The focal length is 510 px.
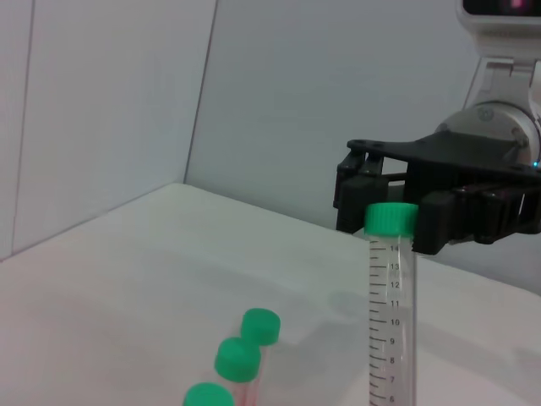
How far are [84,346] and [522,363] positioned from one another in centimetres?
44.2

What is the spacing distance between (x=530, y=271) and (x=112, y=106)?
62.7cm

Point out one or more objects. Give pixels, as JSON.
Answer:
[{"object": "test tube", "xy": [390, 304]}]

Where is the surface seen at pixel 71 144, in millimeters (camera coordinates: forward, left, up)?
(535, 199, 63)

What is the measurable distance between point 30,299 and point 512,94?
39.5 centimetres

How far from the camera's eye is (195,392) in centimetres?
20.3

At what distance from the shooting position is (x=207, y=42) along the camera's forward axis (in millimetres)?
770

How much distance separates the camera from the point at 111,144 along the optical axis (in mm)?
606

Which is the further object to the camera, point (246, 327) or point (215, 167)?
point (215, 167)

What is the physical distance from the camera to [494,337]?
590 millimetres

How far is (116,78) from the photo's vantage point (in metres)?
0.570

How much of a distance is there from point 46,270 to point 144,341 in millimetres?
137

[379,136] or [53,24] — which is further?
[379,136]

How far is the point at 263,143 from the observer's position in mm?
808

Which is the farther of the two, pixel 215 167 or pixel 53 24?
pixel 215 167

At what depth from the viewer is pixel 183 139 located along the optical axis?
798 millimetres

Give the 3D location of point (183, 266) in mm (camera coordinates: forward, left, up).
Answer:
(567, 90, -67)

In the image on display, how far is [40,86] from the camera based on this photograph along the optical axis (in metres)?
0.463
